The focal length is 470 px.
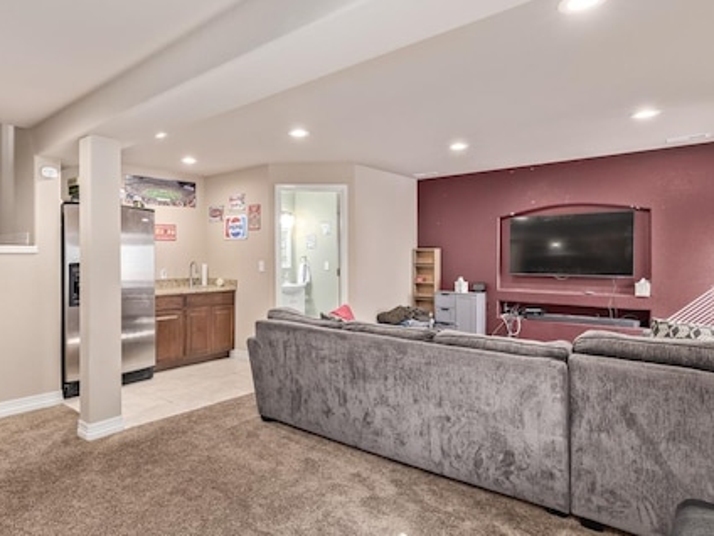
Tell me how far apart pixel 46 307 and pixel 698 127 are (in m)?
6.05

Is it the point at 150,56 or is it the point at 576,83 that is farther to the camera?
the point at 576,83

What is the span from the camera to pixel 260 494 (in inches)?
97.0

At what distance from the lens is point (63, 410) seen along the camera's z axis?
3.66 metres

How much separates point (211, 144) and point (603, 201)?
4623mm

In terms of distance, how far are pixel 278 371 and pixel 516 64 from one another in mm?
2501

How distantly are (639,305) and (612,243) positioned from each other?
0.76m

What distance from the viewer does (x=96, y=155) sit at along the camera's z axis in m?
3.14

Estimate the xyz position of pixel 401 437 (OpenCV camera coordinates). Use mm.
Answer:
(240, 999, 2859)

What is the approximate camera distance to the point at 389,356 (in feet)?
9.33

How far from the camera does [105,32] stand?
2.19 metres

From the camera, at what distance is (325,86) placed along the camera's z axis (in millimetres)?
3129

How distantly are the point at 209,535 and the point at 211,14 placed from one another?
241cm

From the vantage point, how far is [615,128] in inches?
183

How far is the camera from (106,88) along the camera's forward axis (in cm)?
281

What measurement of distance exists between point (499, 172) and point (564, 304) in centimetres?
190

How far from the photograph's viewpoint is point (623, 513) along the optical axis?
2.30 m

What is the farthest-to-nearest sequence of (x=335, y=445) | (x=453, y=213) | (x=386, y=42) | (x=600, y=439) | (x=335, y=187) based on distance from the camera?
(x=453, y=213) > (x=335, y=187) > (x=335, y=445) > (x=600, y=439) > (x=386, y=42)

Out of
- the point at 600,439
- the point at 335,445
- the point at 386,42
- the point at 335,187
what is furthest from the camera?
the point at 335,187

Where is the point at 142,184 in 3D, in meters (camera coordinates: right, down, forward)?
(-2.62, -1.01, 5.34)

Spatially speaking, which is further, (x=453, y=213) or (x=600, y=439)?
(x=453, y=213)

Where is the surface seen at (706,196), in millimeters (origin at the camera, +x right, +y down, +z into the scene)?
(3583, -758, 5508)

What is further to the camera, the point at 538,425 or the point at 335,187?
the point at 335,187
